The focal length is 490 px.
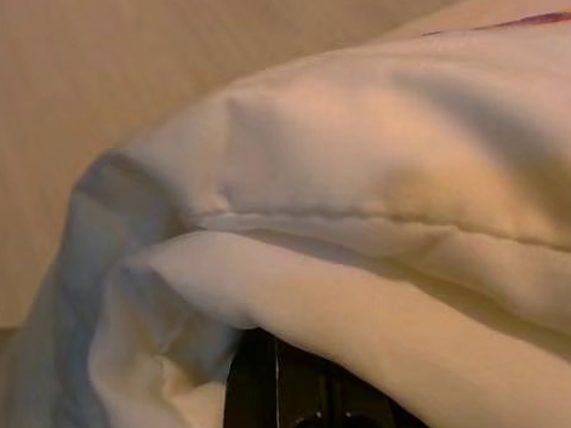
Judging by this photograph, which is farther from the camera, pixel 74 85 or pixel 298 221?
pixel 74 85

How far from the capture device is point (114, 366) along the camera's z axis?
0.302 ft

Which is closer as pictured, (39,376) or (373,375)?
(373,375)

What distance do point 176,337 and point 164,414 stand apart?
0.041 feet

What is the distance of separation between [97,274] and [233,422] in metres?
0.054

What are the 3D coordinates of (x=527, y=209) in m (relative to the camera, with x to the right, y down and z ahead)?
(0.032, -0.001, 0.065)

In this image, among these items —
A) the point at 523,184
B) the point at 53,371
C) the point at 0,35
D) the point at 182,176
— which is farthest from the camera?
the point at 0,35

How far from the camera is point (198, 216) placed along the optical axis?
0.277ft

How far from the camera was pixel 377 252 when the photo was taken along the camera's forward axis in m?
0.069

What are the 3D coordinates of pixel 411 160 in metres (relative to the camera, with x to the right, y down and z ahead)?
(0.018, -0.007, 0.069)

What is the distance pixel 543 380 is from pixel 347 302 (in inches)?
1.04

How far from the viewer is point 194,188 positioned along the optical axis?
0.276ft

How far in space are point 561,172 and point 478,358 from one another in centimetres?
2.7

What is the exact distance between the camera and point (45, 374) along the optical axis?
0.416ft

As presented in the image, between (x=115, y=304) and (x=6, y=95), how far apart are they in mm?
902

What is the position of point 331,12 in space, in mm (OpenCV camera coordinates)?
(100, -423, 1032)

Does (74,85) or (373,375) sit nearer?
(373,375)

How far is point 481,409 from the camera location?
64 mm

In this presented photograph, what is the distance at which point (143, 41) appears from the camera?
963 mm

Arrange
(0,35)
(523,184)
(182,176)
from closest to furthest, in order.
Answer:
(523,184) < (182,176) < (0,35)

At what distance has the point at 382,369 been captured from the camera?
0.220ft

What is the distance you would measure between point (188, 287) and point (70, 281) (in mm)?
47

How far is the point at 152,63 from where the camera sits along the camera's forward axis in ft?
3.060
